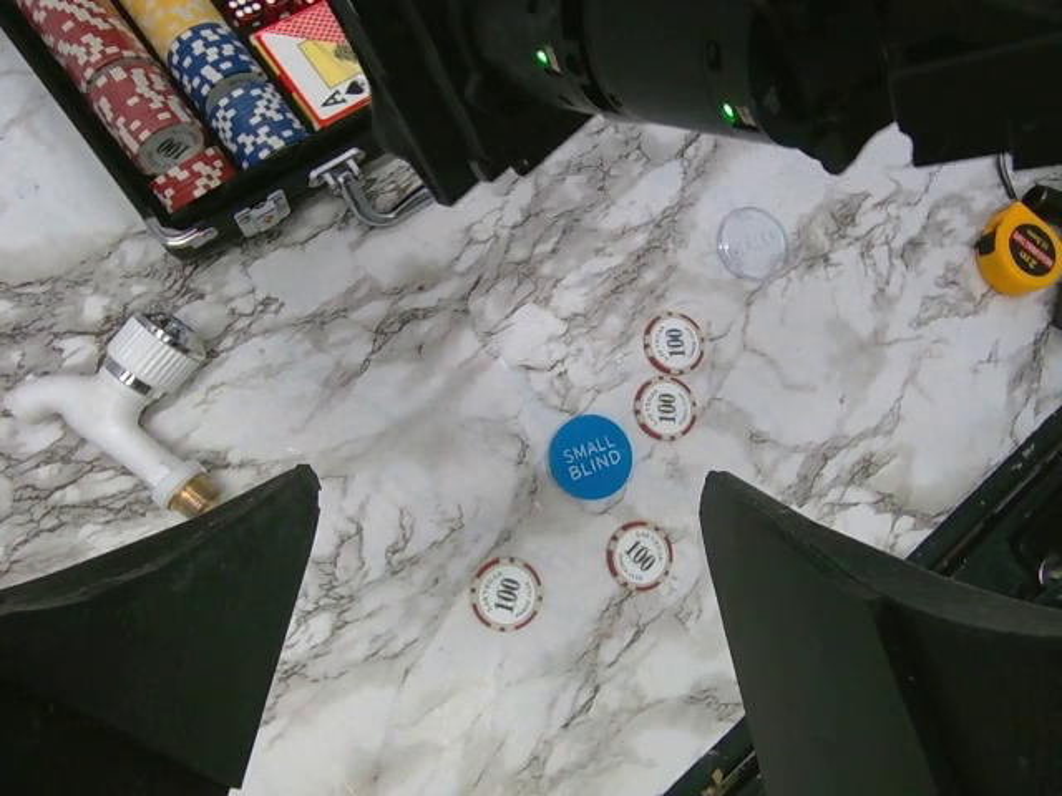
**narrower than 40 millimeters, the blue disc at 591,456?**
no

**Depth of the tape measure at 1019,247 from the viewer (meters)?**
about 0.459 meters

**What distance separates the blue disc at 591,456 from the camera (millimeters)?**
about 383 millimeters

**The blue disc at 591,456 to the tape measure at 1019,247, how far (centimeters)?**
about 35.2 centimeters

